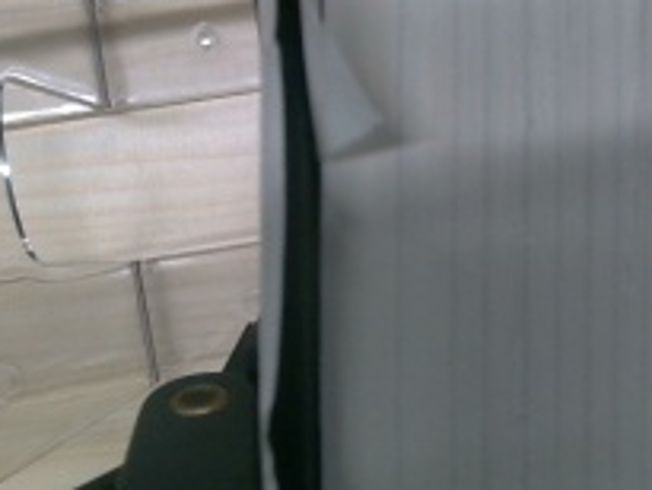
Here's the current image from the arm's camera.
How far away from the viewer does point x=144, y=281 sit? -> 26.8 cm or so.
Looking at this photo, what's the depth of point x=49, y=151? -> Around 26.8 cm.
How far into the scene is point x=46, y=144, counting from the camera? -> About 26.8 cm.
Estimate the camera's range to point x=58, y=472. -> About 27.5 cm from the camera.
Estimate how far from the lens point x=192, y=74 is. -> 26.1 cm.
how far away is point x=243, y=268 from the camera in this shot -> Depth: 26.4 cm.
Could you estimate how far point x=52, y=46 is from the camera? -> 26.5 cm.
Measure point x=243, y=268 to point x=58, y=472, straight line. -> roughly 10.3 cm
